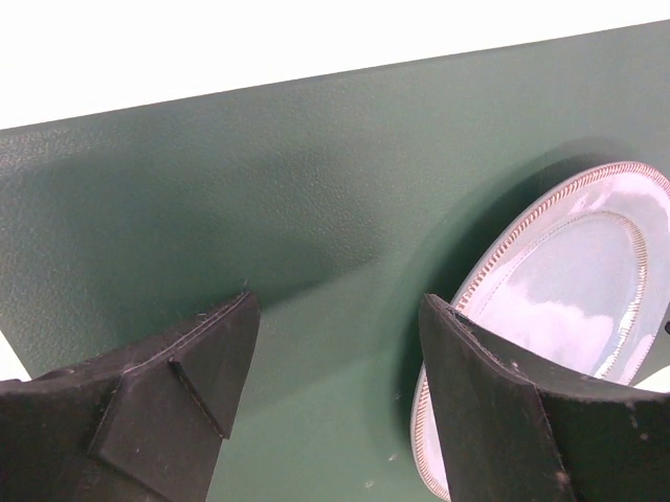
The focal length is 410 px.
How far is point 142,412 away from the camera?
0.259ft

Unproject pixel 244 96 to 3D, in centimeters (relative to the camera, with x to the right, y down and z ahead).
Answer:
(-2.8, -4.7, 12.2)

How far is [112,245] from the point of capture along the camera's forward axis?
11.9cm

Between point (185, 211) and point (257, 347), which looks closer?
point (185, 211)

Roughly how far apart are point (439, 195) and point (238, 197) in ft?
0.271

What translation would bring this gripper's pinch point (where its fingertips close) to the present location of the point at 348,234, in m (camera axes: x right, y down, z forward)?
(0.008, -0.024, 0.006)

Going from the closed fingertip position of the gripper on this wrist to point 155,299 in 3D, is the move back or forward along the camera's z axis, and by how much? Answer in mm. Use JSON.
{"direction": "back", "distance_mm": 19}

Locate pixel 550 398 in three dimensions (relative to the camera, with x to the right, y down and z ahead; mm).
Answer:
(29, 20, 56)

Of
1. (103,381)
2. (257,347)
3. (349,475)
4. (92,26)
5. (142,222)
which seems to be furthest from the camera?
(349,475)

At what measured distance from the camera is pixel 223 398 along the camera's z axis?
0.129 metres

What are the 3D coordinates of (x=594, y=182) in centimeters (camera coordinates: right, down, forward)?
(11.9, -3.4, 18.9)

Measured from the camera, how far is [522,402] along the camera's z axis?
62mm

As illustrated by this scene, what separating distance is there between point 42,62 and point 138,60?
2.2cm

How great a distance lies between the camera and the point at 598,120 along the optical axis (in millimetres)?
202

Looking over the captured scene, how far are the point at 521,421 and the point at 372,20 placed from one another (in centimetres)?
12.5

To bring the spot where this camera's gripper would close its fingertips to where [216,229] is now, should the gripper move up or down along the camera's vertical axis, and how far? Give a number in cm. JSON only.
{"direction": "up", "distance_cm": 2.4}

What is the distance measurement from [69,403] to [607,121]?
0.808 feet

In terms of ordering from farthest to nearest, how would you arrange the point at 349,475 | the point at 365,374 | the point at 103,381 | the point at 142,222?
the point at 349,475, the point at 365,374, the point at 142,222, the point at 103,381

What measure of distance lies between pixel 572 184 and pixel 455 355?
124mm

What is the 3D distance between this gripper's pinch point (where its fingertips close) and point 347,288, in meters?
0.017

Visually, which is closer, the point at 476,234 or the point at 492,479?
the point at 492,479

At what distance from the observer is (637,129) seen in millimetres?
221

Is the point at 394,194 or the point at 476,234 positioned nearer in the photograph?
the point at 394,194

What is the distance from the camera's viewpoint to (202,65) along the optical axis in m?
0.115

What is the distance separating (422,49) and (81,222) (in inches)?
4.86

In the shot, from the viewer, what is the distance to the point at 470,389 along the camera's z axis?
0.286 feet

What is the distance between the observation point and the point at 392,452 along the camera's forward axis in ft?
0.726
